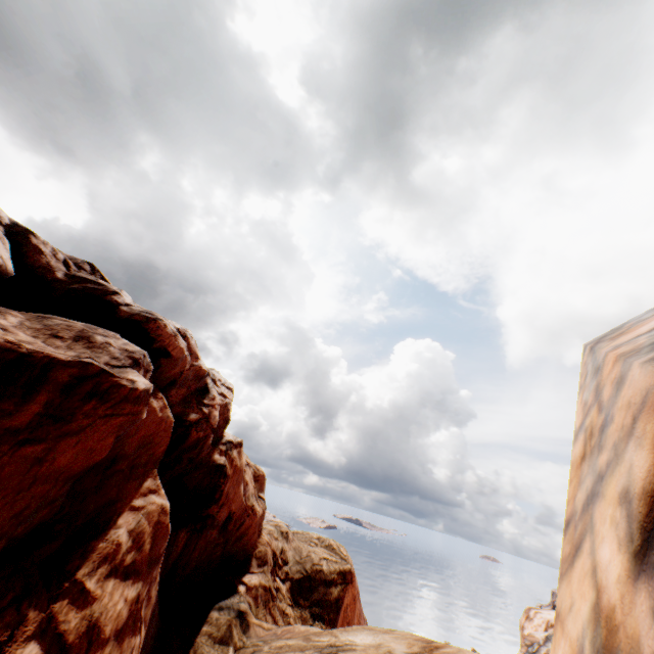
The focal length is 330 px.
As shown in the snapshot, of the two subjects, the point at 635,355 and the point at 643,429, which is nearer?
the point at 643,429

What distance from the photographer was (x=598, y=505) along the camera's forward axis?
121 inches

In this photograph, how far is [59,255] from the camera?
11.3 meters

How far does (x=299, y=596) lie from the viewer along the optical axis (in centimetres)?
1891

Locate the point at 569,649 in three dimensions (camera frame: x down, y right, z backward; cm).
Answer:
(275, 207, -279)

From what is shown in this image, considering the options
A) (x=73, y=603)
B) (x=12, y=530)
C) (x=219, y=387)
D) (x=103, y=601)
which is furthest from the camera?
(x=219, y=387)

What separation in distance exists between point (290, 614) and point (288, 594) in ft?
4.24

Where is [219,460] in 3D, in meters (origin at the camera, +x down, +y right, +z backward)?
(6.35, -5.13, -15.57)

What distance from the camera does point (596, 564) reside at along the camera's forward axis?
273 centimetres

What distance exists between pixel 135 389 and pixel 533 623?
147ft

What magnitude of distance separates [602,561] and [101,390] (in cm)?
869

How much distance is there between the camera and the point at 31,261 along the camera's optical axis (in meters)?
10.1

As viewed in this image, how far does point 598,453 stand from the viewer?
350 cm

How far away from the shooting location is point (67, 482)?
7266 millimetres

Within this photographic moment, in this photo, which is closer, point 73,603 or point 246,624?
point 73,603

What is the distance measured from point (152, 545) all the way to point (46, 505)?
3.98 m

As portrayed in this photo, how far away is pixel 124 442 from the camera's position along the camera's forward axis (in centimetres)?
968

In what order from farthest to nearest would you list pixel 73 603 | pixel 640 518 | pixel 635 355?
1. pixel 73 603
2. pixel 635 355
3. pixel 640 518

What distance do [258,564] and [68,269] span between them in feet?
55.6

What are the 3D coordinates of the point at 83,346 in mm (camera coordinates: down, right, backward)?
(483, -5901, -7918)

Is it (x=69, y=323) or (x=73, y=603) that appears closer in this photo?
(x=73, y=603)

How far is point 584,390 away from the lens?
5.05 meters

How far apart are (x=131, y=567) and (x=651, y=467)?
36.1 ft
